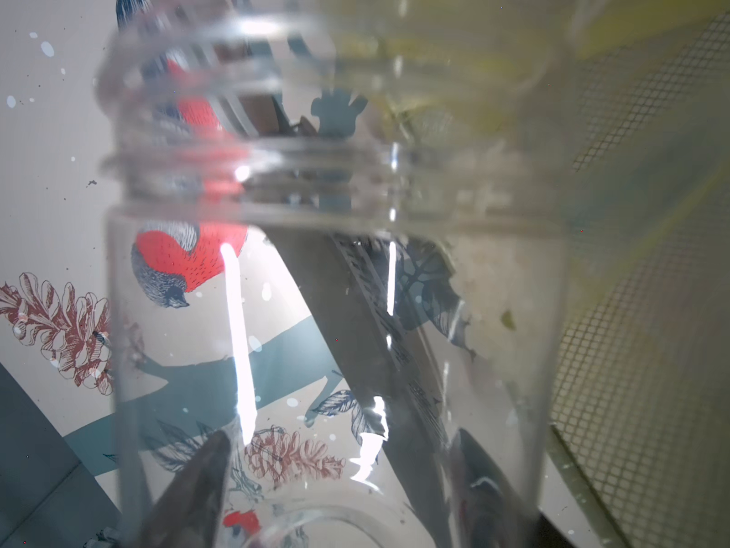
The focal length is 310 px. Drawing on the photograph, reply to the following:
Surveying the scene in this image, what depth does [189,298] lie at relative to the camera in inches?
13.91

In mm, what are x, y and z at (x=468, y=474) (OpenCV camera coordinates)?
(27, 49, 84)

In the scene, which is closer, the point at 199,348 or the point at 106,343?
the point at 199,348

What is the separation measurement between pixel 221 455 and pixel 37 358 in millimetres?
605

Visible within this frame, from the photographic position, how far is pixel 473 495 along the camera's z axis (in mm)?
81

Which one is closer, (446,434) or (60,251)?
(446,434)

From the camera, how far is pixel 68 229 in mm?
390

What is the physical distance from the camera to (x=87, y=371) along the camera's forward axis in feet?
1.50

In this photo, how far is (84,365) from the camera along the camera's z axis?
0.45 m

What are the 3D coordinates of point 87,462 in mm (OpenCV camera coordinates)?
(-485, 308, 503)

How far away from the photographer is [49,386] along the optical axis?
0.46m

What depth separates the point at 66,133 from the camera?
1.160ft

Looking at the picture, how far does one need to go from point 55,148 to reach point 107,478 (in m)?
0.52

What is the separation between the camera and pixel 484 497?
75 millimetres

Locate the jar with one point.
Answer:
[330,308]

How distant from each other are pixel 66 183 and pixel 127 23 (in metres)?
0.20

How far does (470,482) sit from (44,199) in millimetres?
563

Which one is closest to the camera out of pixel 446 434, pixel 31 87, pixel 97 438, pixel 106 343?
pixel 446 434
